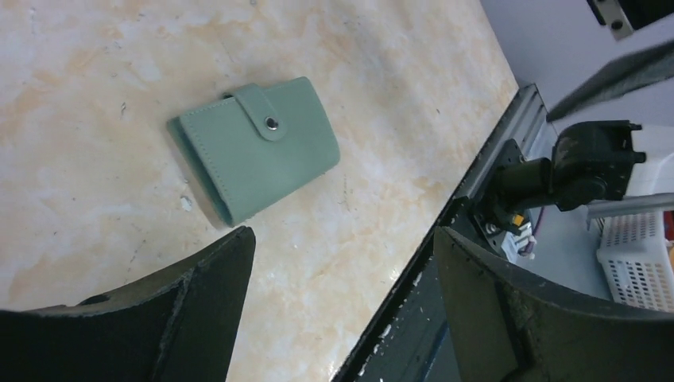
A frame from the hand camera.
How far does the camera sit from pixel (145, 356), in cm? ~6.8 cm
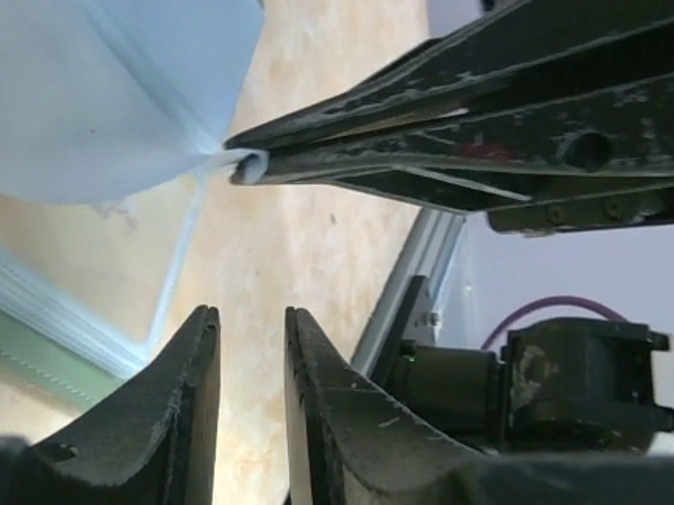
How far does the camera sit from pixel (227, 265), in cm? ~25.3 cm
